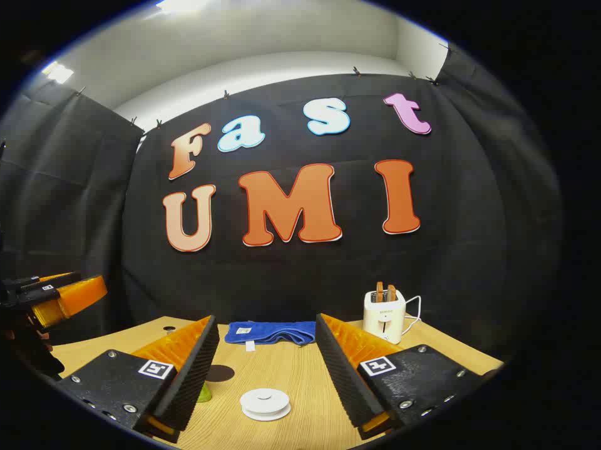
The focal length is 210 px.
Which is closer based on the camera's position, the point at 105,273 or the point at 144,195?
the point at 105,273

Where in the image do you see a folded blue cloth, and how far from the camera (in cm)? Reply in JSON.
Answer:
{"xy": [270, 332], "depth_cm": 55.7}

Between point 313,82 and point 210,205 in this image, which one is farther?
point 313,82

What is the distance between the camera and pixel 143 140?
916mm

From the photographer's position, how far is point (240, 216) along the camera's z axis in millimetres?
701

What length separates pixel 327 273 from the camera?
0.64 m

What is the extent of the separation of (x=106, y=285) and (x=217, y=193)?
30.03 inches

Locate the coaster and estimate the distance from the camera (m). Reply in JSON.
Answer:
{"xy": [220, 373], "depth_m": 0.322}

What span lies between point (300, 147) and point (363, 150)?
0.24m

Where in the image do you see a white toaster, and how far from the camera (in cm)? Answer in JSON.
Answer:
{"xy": [385, 314], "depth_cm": 41.4}

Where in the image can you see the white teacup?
[265, 403]

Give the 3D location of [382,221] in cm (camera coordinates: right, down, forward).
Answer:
(27.4, -1.4, 62.6)

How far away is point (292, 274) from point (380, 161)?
550mm

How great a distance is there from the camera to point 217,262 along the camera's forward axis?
0.69 m

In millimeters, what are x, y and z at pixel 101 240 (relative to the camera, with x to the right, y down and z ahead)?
(-941, 77, 590)

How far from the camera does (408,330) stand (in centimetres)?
47.9

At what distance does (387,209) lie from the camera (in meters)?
0.63

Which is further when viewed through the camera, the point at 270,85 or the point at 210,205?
the point at 270,85

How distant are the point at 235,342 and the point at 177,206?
669 millimetres

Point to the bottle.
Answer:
(204, 394)

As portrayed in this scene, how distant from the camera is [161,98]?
90.3 cm

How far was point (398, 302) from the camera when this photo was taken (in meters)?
0.44
